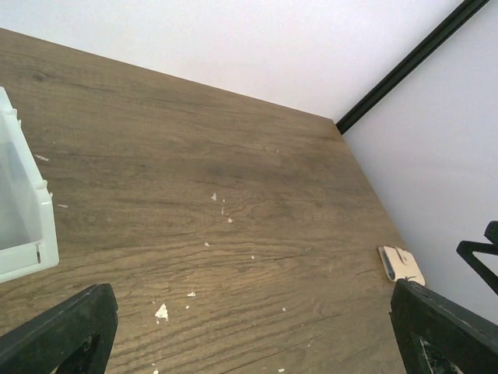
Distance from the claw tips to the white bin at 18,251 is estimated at 26.1 cm.
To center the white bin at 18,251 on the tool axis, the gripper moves 20.2 cm to the left and 8.6 cm down.
